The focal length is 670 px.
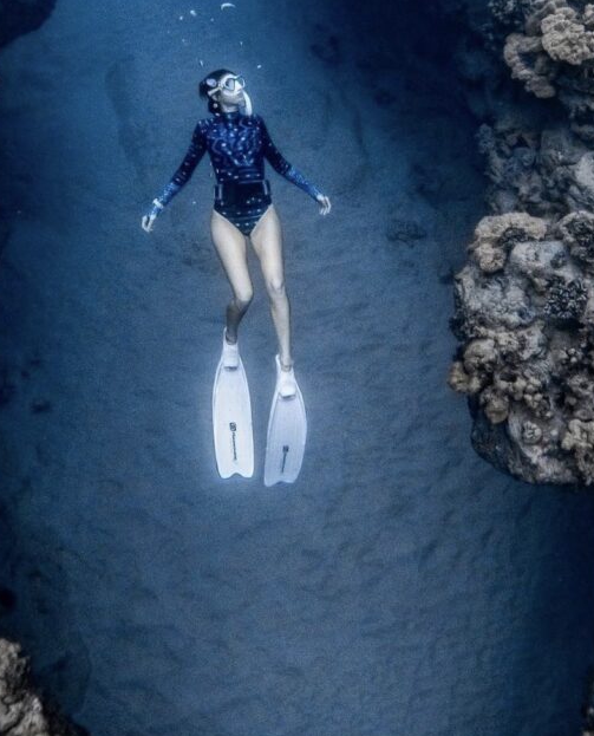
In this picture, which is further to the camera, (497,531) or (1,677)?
(497,531)

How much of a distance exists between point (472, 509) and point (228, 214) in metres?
4.17

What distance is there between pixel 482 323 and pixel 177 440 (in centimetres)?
391

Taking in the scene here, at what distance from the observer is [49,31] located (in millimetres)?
10287

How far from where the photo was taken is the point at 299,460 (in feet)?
22.0

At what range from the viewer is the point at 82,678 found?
689cm

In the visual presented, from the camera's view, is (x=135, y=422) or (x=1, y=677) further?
(x=135, y=422)

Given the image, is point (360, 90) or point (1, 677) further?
point (360, 90)

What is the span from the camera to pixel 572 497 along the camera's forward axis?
24.6ft

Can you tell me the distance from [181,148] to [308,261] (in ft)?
8.75

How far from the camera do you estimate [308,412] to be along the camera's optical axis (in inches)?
310

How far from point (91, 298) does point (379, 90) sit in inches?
211

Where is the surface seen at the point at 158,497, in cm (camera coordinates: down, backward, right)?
(139, -751, -153)

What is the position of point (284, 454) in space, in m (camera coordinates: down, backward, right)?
(0.81, -6.69, -0.14)

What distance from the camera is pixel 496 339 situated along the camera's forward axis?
511 centimetres

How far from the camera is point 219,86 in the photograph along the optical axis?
5704 millimetres

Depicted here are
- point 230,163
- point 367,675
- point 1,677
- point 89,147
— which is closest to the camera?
point 1,677

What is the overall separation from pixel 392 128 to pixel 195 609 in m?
6.92

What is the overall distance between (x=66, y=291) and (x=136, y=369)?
4.86ft

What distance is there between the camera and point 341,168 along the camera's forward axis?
933cm

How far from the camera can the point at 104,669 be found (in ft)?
22.8

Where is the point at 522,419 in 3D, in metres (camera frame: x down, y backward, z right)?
(0.35, -4.98, 1.62)

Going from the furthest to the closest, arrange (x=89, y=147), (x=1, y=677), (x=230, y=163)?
1. (x=89, y=147)
2. (x=230, y=163)
3. (x=1, y=677)
